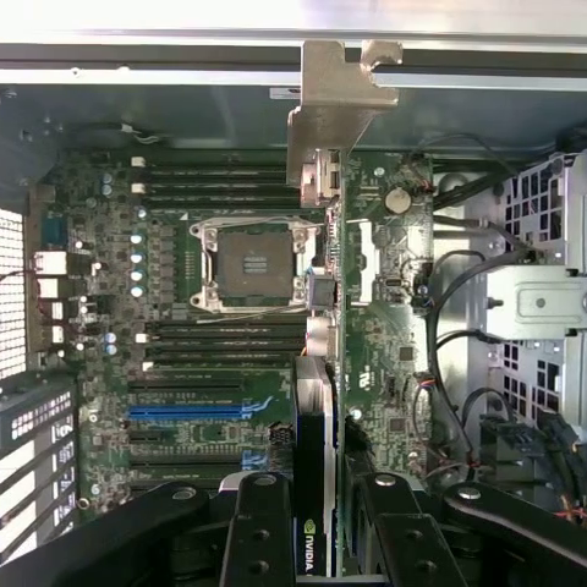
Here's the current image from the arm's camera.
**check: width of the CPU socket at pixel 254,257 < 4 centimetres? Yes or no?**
No.

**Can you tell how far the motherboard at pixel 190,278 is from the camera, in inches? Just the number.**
15.0

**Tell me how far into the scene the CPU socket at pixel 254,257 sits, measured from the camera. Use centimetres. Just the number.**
38.1

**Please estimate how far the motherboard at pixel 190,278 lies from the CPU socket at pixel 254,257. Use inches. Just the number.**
2.1

